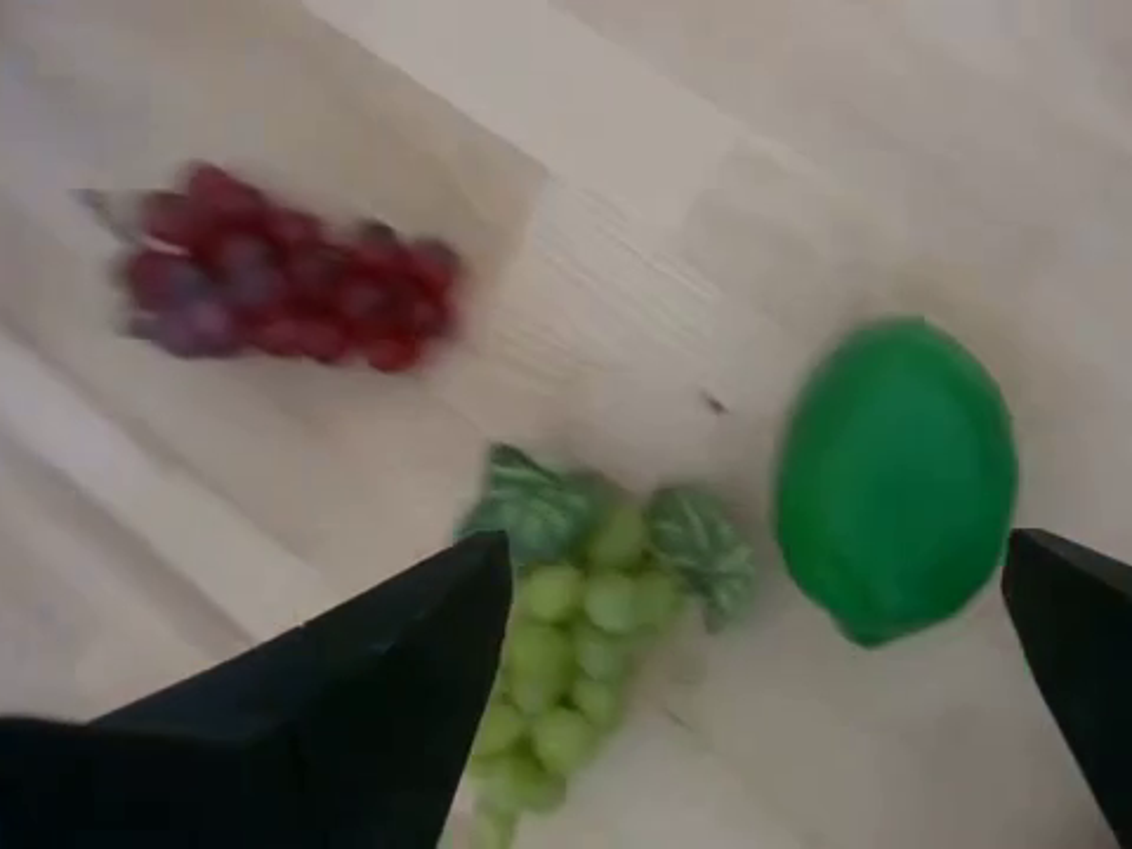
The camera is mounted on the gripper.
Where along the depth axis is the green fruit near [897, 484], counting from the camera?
Roughly 7.3 in
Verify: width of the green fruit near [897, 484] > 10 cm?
No
